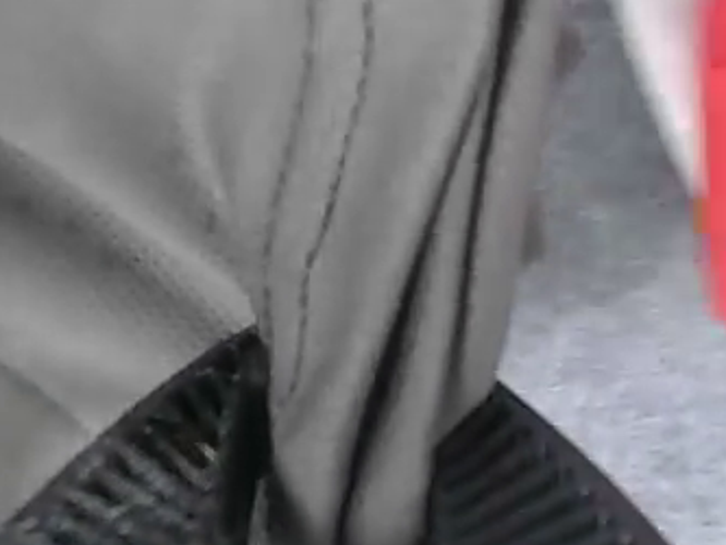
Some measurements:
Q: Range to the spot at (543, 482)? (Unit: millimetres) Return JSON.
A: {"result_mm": 102}
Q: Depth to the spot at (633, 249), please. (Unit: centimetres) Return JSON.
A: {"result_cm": 19.5}
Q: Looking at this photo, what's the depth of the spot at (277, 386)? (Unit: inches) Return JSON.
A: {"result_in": 4.9}
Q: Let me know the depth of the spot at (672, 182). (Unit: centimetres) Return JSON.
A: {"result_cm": 18.9}
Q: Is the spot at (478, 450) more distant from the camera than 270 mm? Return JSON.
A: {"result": false}
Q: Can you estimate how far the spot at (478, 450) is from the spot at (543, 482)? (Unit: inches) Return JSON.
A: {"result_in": 0.4}
